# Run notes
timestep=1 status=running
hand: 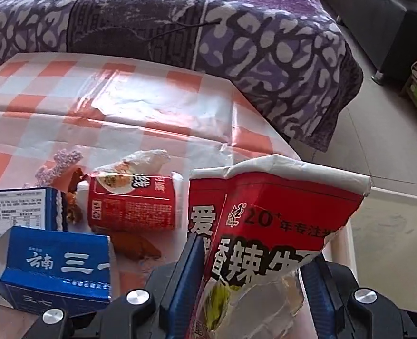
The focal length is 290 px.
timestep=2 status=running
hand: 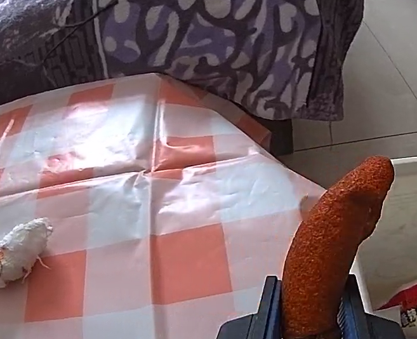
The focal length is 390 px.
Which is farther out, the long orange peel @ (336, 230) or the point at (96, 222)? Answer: The point at (96, 222)
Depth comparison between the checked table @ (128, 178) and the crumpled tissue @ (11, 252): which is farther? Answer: The checked table
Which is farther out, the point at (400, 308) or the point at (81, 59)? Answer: The point at (81, 59)
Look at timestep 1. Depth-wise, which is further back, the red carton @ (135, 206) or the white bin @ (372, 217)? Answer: The white bin
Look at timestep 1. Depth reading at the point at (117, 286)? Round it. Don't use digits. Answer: Nine inches
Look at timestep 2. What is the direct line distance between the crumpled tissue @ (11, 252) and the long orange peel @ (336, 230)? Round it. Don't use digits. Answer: Ten inches
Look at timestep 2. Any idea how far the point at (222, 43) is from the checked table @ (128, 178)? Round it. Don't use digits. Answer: Eight inches
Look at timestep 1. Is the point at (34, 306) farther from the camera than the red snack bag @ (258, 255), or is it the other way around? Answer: The point at (34, 306)
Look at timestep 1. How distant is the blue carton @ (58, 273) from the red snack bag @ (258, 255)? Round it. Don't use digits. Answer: Eight inches
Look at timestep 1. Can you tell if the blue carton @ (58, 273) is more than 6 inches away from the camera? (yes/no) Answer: Yes
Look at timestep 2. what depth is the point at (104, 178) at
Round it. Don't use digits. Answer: Thirteen inches
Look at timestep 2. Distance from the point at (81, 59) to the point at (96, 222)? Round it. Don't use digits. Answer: Ten inches
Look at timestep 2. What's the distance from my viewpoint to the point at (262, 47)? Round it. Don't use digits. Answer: Seventeen inches
